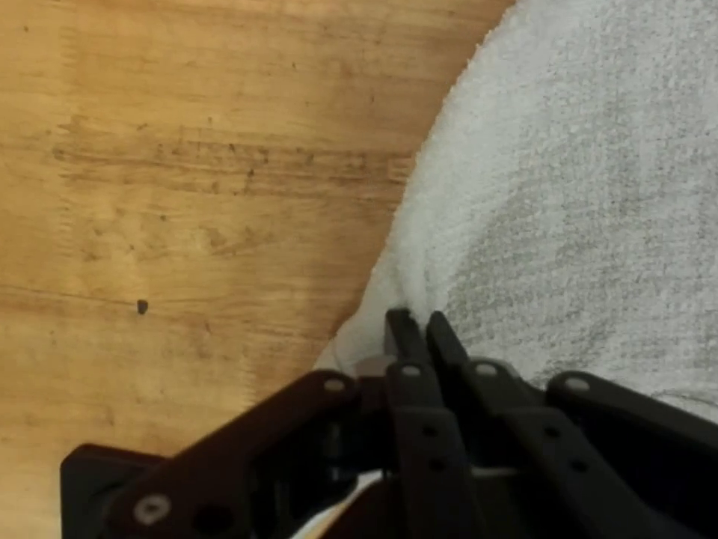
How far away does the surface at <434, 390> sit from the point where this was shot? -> 122 mm.
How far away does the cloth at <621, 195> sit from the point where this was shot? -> 181 mm.
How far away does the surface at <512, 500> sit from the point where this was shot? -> 92 mm.
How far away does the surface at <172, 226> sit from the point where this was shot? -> 207 mm.
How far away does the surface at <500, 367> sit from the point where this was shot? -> 132 mm.
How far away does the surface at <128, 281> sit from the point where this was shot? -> 214 mm.
